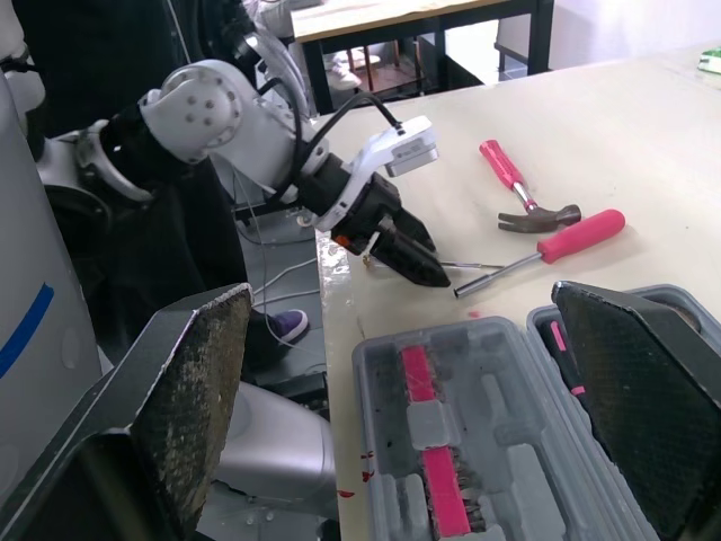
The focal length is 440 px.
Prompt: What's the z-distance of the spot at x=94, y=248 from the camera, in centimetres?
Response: Approximately 31.9 centimetres.

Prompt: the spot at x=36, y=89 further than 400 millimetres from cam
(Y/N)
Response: N.

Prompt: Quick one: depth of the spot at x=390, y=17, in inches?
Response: Roughly 45.4 inches from the viewpoint.

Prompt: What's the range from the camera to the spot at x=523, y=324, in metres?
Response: Depth: 0.332 metres.

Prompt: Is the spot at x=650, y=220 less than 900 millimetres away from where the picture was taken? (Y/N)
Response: Y.

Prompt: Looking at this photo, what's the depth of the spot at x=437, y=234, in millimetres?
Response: 435 millimetres.

